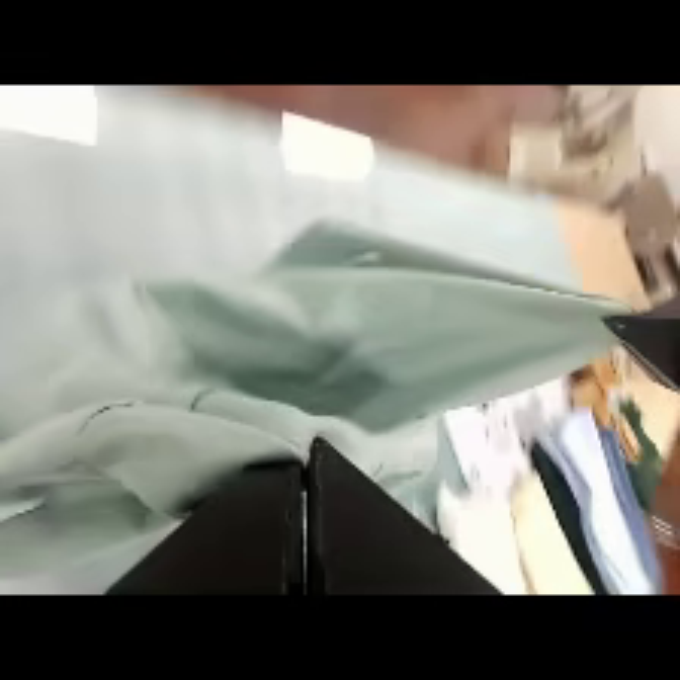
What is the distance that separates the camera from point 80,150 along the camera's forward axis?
1.827 feet

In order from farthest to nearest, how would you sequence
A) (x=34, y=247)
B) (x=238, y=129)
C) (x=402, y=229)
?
(x=402, y=229) > (x=238, y=129) > (x=34, y=247)

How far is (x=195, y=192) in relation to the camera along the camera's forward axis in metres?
0.656

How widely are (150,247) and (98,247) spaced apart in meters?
0.051

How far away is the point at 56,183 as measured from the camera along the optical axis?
0.537 meters

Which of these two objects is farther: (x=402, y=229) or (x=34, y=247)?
(x=402, y=229)

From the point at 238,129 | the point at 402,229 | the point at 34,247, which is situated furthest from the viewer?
the point at 402,229

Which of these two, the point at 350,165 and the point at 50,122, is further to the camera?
the point at 350,165

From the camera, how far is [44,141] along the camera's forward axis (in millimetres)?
533

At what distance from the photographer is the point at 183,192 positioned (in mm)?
642

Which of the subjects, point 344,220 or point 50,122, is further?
point 344,220

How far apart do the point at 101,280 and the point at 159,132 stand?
16.2 centimetres

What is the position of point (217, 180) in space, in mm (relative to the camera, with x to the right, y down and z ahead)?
(-94, -161, 683)

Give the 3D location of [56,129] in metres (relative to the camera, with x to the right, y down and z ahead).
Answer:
(-0.195, -0.166, 0.544)

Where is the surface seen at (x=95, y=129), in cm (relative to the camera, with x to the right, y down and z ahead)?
(-17.5, -17.7, 57.7)

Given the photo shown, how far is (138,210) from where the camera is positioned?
0.595 meters

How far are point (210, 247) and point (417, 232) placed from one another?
39.8 cm

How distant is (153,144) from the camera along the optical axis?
62.5 cm

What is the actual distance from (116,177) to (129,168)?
17mm

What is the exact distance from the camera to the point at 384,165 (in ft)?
3.196

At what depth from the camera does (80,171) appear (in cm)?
55.4

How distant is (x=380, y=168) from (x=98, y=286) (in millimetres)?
521

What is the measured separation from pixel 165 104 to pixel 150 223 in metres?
0.132
